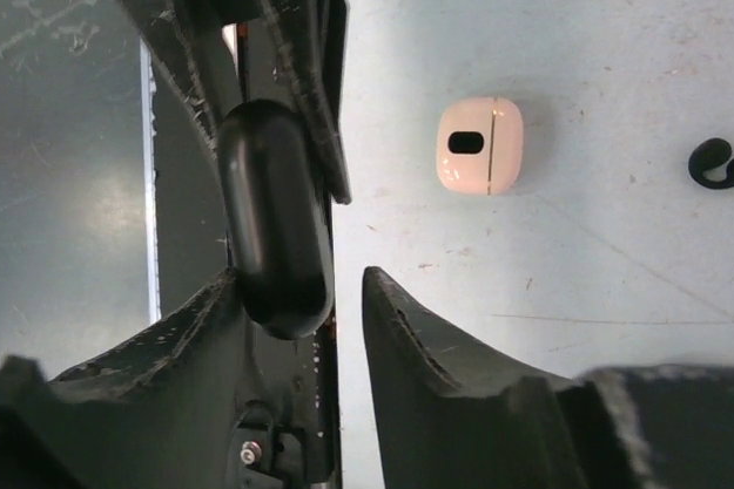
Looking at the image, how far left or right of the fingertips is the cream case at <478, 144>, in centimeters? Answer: right 9.4 cm
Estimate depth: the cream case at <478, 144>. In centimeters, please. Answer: ~27.0 cm
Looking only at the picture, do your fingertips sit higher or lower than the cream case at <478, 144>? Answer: lower
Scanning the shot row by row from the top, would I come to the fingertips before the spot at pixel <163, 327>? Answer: yes
